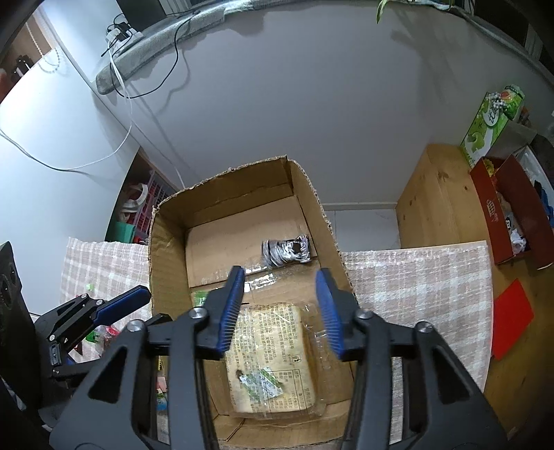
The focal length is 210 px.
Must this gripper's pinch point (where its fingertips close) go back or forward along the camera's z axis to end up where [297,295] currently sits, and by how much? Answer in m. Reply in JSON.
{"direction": "forward", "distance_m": 0.074}

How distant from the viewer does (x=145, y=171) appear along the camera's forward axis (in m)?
0.715

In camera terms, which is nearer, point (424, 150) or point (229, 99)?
point (229, 99)

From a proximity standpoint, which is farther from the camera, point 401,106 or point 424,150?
point 424,150

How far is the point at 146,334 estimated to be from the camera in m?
0.061

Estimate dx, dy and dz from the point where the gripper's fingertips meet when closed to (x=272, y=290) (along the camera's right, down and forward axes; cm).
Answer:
(-0.8, 3.7, 8.1)

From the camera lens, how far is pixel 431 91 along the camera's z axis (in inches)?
14.29

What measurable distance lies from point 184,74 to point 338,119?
0.415m

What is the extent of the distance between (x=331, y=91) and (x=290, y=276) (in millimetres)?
438

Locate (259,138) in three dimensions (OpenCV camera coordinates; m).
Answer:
(-0.055, -0.234, 0.595)

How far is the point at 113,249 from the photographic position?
284 millimetres

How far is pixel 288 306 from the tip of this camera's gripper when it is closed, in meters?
0.055

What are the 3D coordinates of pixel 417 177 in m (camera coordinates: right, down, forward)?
(0.498, -0.146, 0.640)

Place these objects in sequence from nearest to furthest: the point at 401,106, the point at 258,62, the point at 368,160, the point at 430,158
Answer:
the point at 258,62 < the point at 401,106 < the point at 430,158 < the point at 368,160

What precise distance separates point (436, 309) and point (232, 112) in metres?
0.590

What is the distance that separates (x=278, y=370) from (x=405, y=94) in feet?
1.961

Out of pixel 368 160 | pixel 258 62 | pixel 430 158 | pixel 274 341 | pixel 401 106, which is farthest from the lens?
pixel 368 160

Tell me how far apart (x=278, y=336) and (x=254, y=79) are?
49.7 cm

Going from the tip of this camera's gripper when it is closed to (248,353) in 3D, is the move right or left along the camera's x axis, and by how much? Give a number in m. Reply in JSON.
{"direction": "left", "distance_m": 0.026}

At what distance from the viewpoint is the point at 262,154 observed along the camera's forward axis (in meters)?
0.659

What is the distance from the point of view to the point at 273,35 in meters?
0.312

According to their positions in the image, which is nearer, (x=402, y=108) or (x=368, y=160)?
(x=402, y=108)

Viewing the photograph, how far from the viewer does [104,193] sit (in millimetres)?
477

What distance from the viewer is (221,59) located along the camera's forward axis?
14.34 inches

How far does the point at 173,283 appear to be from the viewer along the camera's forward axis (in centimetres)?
20.6

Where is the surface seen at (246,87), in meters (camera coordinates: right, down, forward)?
(-0.078, -0.314, 0.438)

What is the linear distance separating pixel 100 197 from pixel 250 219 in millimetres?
542
